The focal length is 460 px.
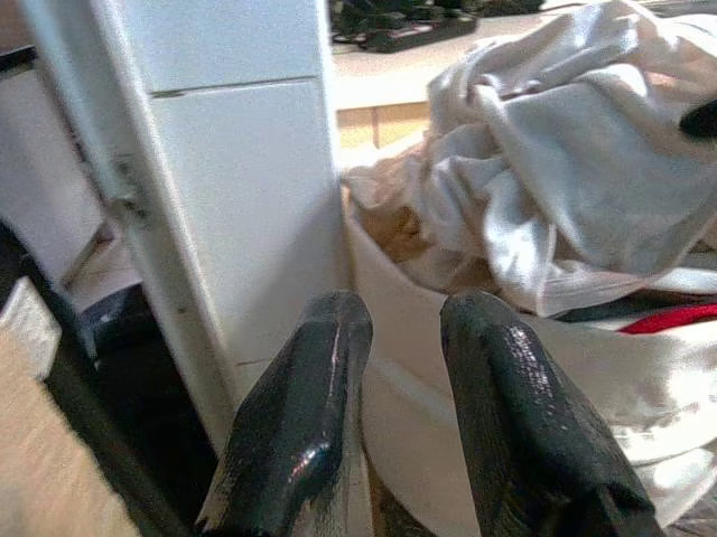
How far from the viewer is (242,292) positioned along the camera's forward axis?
0.453 metres

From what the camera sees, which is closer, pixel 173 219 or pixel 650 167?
pixel 650 167

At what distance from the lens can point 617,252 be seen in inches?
9.87

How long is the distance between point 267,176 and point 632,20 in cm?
27.2

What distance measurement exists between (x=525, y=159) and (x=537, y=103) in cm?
3.5

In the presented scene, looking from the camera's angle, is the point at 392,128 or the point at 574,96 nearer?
the point at 574,96

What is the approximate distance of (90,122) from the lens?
32.4 cm

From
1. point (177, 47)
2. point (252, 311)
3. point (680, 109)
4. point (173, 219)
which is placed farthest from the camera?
point (252, 311)

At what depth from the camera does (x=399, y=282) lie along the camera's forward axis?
33.3cm

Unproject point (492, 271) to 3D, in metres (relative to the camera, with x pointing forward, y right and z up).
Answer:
(0.265, 0.075, -0.002)

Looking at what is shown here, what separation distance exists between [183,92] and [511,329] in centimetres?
32.9

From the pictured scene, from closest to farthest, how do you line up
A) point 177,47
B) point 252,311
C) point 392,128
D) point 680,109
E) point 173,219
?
point 680,109, point 177,47, point 173,219, point 252,311, point 392,128

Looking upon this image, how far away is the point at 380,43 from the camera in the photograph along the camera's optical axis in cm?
73.5

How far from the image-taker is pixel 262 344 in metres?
0.503

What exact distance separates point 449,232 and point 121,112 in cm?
24.7

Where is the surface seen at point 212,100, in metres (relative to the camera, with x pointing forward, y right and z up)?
(0.335, -0.112, 0.125)

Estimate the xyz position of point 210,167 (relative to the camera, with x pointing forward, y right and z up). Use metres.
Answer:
(0.367, -0.124, 0.082)

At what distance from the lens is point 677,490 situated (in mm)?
370

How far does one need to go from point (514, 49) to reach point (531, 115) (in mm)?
50

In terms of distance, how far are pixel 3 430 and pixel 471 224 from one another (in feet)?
0.870

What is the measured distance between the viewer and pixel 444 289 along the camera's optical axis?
12.02 inches

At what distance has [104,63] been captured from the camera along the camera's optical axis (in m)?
0.304

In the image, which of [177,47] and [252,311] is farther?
[252,311]
